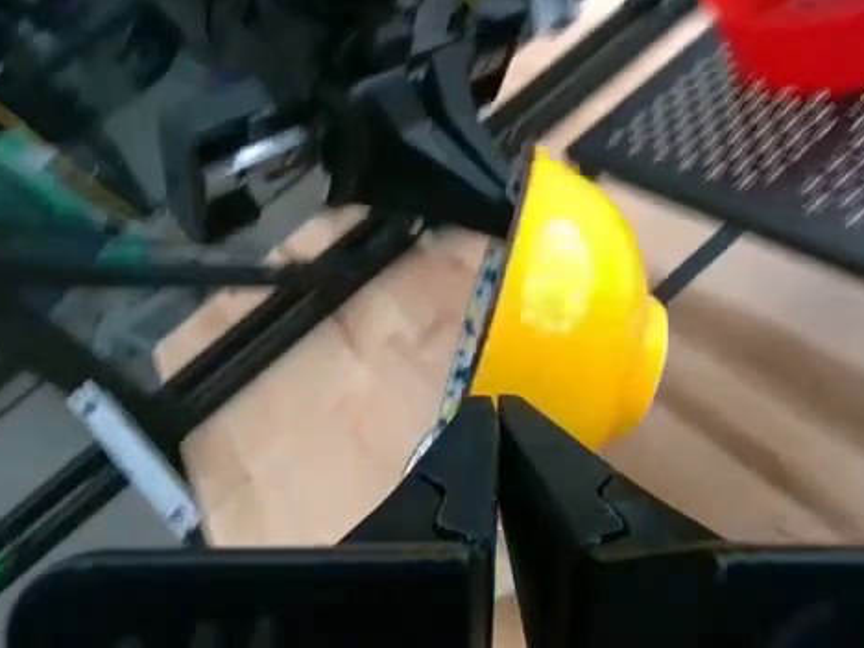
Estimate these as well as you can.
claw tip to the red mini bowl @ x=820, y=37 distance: 24.3 centimeters.
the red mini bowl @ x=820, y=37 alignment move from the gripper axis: 14.6 centimeters to the right; 7.9 centimeters up.
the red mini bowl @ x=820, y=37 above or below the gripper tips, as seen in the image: Above.
